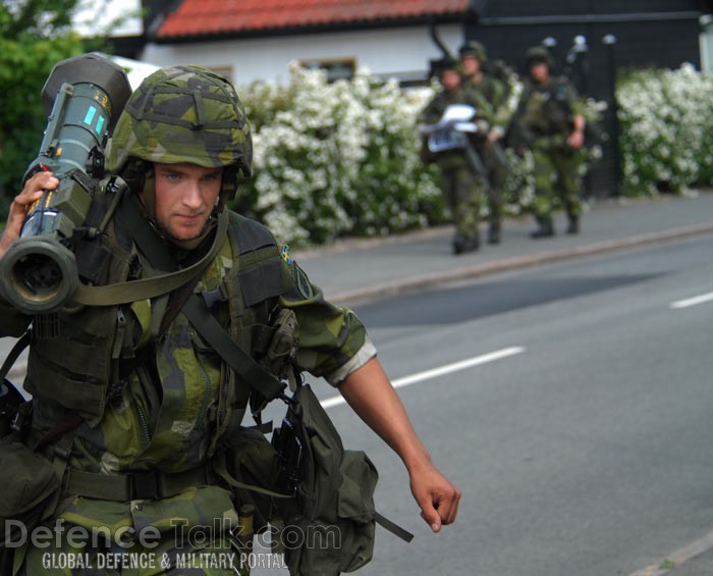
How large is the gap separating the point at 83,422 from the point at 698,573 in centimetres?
275

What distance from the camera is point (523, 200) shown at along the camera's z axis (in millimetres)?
19766

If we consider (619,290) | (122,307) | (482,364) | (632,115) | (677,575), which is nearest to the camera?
(122,307)

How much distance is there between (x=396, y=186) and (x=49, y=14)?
4923 mm

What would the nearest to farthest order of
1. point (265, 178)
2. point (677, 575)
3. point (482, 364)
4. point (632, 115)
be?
point (677, 575)
point (482, 364)
point (265, 178)
point (632, 115)

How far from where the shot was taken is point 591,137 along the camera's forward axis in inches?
685

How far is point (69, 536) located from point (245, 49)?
68.4ft

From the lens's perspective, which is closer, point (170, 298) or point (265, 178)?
point (170, 298)

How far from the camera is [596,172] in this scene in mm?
23062

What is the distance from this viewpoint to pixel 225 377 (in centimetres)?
287

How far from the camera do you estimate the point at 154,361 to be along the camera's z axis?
9.20 ft

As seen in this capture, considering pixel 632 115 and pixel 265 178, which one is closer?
pixel 265 178

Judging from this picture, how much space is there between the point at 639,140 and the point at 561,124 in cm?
700

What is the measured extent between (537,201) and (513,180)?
7.97ft

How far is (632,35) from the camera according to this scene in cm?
2505

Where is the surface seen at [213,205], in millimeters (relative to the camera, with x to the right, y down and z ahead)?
(-296, -171, 2848)

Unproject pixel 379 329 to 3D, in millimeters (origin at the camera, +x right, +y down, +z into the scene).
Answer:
(184, 336, 11078)

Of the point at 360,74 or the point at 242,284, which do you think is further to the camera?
the point at 360,74

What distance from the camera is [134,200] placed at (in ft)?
9.45

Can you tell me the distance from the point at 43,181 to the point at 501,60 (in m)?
20.0

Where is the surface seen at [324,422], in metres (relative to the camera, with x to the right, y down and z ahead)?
(-0.07, 0.29, 2.99)

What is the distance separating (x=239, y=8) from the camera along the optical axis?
23.2 meters

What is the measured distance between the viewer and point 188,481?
2.93 meters
